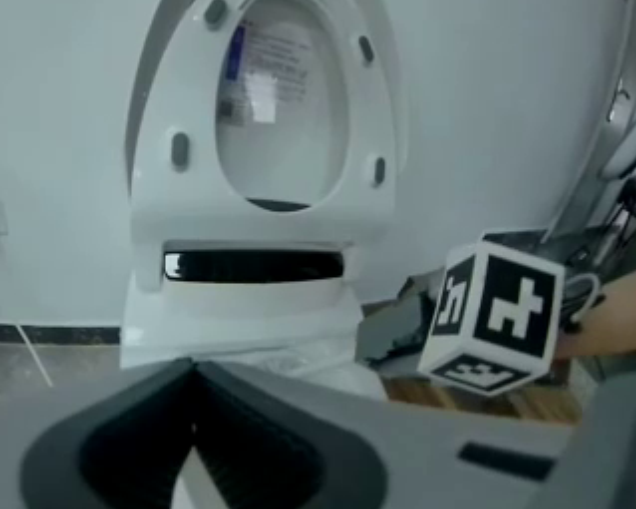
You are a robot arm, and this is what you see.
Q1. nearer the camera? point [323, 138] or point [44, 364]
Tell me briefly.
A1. It's point [323, 138].

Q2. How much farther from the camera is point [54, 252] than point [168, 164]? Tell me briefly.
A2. 0.166 meters more distance.

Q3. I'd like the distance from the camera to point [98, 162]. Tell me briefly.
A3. Maybe 0.405 meters.

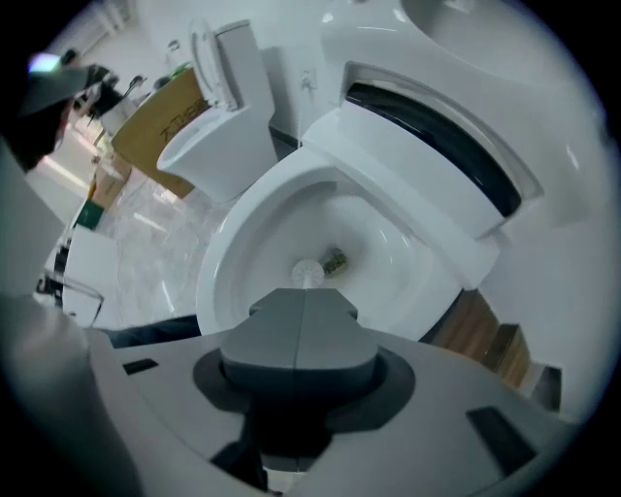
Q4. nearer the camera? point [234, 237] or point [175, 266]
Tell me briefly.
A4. It's point [234, 237].

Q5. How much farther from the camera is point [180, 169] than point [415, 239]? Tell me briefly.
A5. 0.215 meters more distance.

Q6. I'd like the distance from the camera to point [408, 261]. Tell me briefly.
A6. Maybe 0.252 meters.

